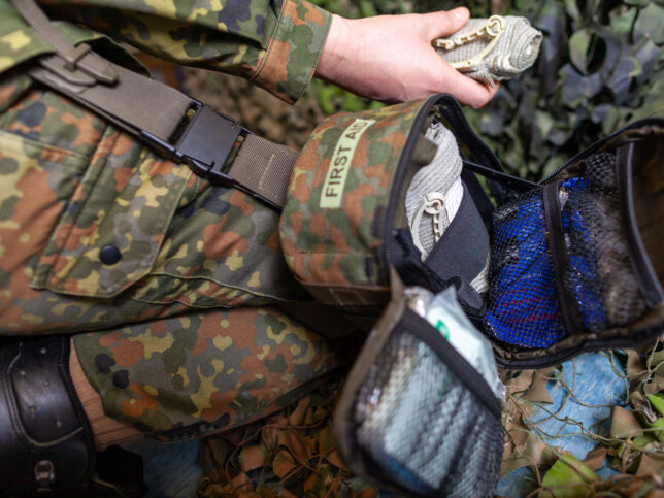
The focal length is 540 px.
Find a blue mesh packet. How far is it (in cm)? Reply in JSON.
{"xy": [583, 257], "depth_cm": 51.7}
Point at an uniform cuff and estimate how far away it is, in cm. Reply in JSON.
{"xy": [293, 48], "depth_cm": 58.5}
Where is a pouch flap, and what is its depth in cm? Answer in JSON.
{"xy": [611, 246], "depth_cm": 48.4}
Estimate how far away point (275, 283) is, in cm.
59.6
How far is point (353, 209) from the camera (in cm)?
47.0
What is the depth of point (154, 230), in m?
0.518
